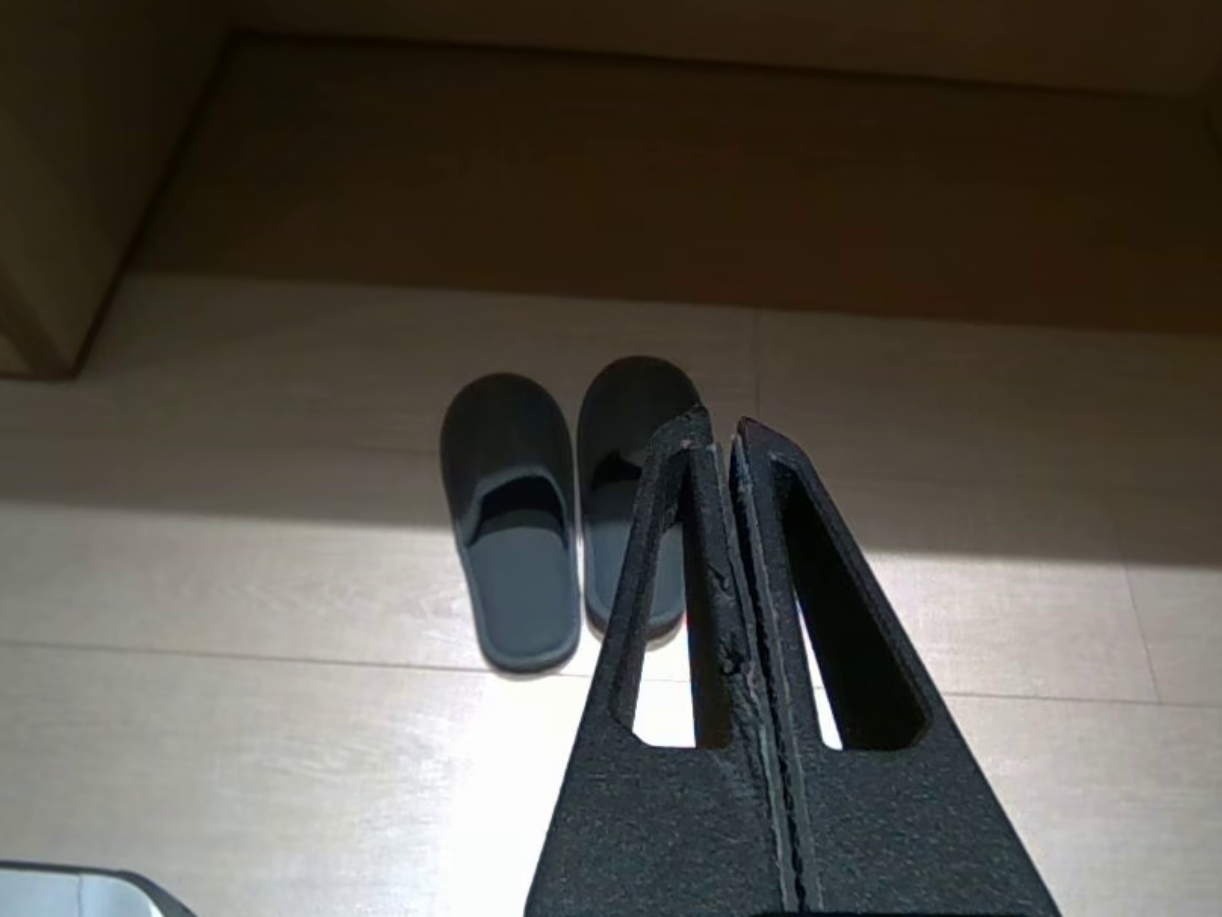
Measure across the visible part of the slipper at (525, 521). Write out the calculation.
Physical size ≈ 9.9 cm
Edges: (454, 529), (576, 517)
Size in pixels = √((576 − 454)² + (529 − 517)²) = 123 px
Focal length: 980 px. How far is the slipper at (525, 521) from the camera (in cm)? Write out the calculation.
Distance = focal length × physical size / size in pixels = 980 × 9.9 / 123 = 78.9 cm
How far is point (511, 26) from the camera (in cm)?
112.5
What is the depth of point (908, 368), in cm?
91.8
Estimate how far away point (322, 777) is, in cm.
69.4
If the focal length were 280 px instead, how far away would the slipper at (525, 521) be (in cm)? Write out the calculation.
Distance = focal length × physical size / size in pixels = 280 × 9.9 / 123 = 22.5 cm
